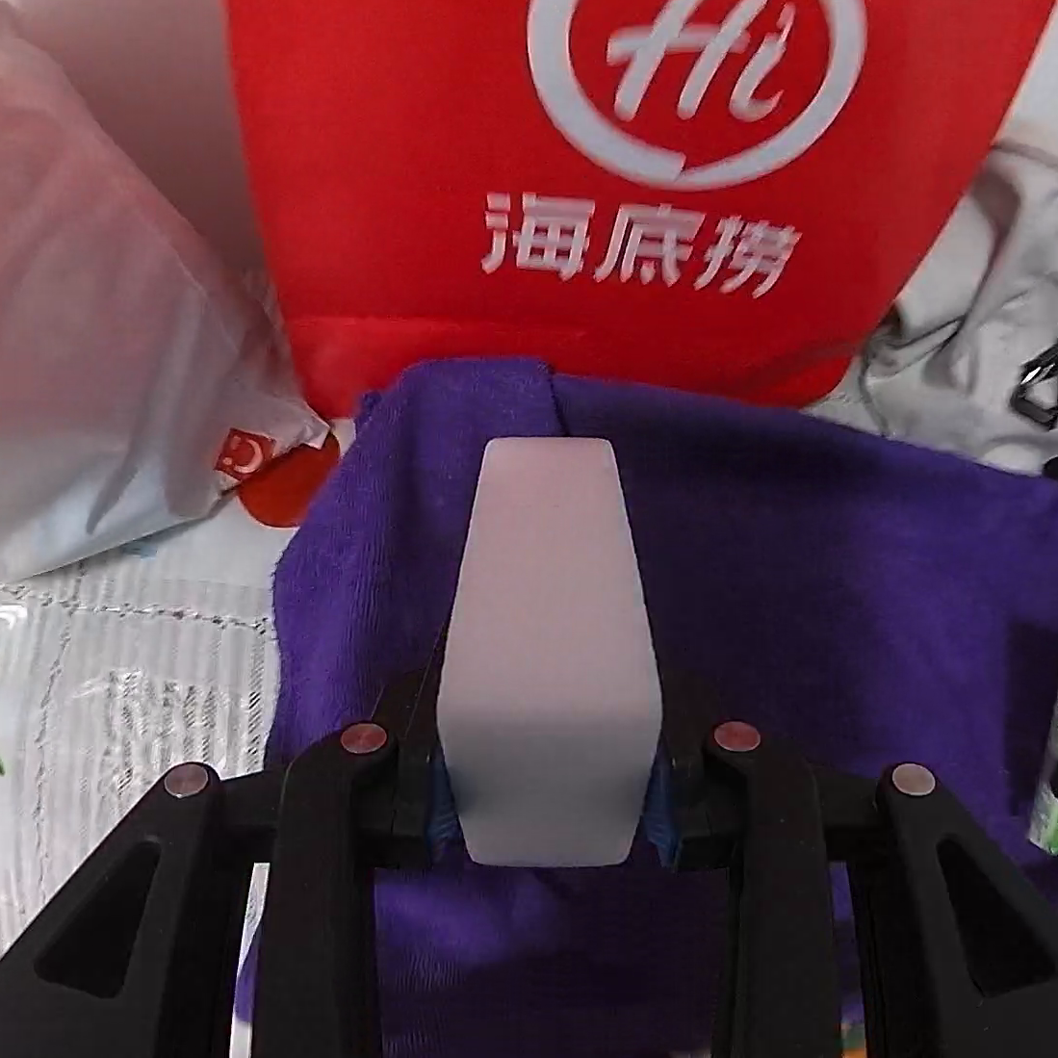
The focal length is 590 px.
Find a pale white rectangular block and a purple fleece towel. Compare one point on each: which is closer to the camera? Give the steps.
Pale white rectangular block: pixel (548, 695), depth ≈ 7.5 cm
Purple fleece towel: pixel (880, 604), depth ≈ 21.3 cm
Compare the depths: 7.5 < 21.3
Closer: pale white rectangular block
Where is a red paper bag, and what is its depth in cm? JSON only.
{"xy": [602, 90], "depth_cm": 12.0}
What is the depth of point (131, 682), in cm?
15.4
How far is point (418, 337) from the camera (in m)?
0.189
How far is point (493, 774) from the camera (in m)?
0.078
